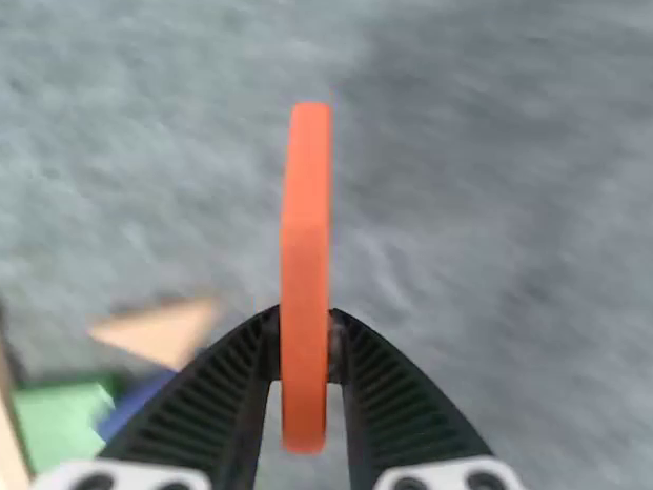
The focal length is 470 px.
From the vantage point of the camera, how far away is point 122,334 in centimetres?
17.9

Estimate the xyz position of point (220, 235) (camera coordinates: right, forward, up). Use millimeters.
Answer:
(-39, 176, 4)

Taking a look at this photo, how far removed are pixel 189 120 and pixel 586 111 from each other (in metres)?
0.137

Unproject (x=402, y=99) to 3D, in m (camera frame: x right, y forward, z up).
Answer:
(0.026, 0.163, 0.050)

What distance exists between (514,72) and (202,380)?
0.456 ft

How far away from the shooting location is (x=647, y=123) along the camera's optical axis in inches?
6.38

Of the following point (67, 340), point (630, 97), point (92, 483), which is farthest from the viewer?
point (67, 340)

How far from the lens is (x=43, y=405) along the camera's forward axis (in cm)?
18.5

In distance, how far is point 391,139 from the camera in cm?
16.6

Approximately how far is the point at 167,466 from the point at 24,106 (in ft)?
0.481

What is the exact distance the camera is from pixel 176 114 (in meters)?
0.167

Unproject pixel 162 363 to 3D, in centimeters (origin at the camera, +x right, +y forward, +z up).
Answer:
(-6.2, 18.2, -4.5)

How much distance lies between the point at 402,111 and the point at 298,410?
107mm

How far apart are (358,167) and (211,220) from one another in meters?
0.057

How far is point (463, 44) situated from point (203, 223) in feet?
0.361

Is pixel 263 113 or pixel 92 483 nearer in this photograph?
pixel 92 483

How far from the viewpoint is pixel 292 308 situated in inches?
3.77

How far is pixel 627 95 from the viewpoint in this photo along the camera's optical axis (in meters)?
0.160

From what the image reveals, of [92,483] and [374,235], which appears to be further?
[374,235]

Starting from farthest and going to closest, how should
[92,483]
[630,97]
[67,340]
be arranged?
1. [67,340]
2. [630,97]
3. [92,483]

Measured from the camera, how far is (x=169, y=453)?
0.266 feet

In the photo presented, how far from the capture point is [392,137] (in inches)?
6.53
